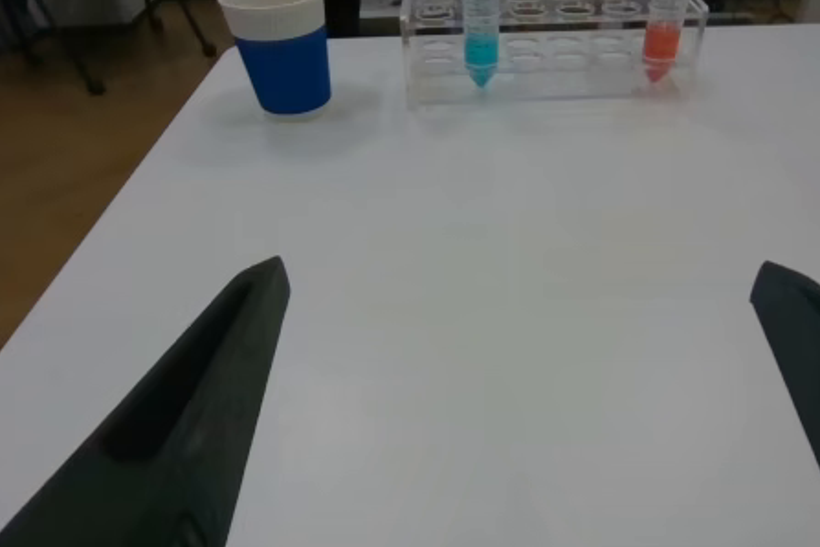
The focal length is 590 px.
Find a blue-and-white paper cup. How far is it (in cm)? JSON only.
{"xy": [274, 8], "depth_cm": 41.0}
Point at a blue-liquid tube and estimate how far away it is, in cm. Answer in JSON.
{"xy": [481, 65], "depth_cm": 47.4}
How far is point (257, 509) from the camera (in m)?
0.24
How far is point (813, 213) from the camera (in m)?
0.38
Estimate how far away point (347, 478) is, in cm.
25.0
